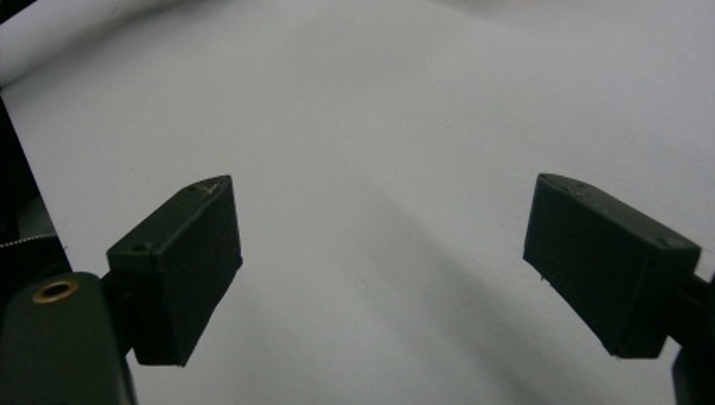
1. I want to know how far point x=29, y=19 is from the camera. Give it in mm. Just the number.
419
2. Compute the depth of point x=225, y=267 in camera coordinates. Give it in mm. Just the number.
92
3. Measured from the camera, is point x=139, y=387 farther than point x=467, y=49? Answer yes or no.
No
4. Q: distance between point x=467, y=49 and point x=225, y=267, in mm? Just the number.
184
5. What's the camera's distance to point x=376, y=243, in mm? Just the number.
159
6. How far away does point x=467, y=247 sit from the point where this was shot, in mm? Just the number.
146
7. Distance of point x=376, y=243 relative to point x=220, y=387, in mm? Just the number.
84
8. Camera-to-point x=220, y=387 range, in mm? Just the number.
143
